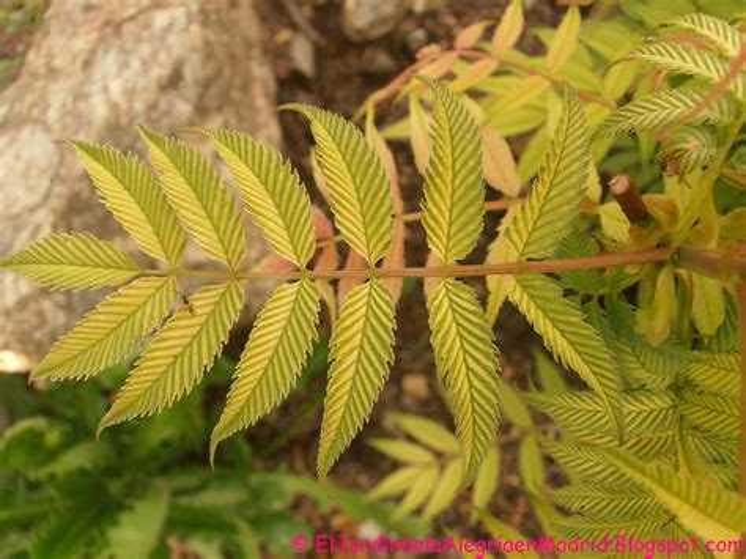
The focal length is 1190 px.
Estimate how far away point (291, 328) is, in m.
0.321
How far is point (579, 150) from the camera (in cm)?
31.4
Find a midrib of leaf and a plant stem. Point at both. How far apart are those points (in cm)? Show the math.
Midrib of leaf: at (104, 337), depth ≈ 32.3 cm
Plant stem: at (439, 271), depth ≈ 32.2 cm
Offset across the image ≈ 9.3 cm
Depth offset = 32.3 - 32.2 = 0.1 cm
Total distance = √(offset across the image² + depth offset²) = √(9.3² + 0.1²) = 9.3 cm
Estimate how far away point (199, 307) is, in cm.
32.4
